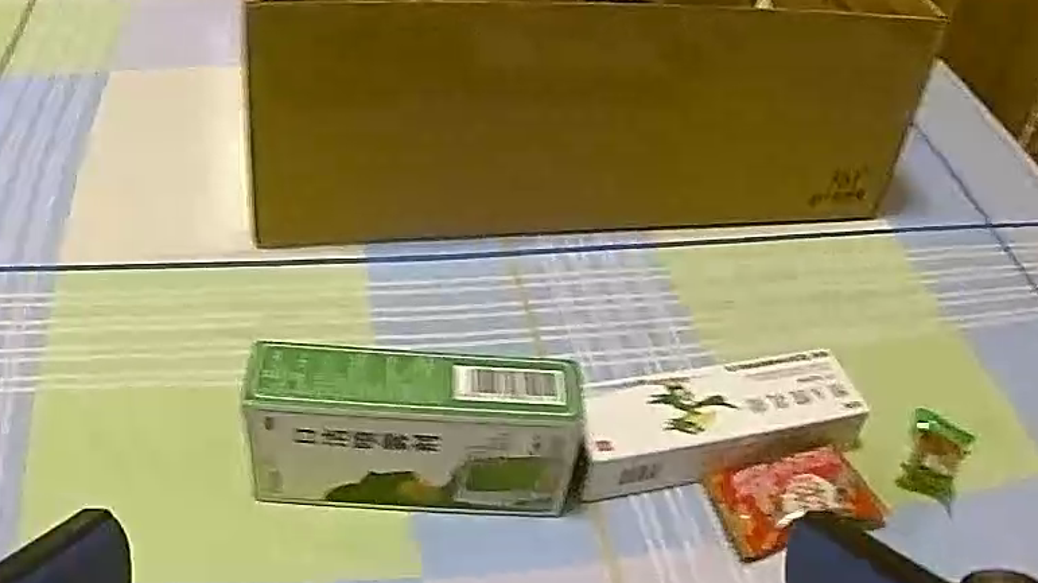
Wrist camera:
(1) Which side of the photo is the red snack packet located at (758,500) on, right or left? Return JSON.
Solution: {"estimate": "right"}
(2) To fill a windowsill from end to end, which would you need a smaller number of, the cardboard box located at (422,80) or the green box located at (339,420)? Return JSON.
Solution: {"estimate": "the cardboard box"}
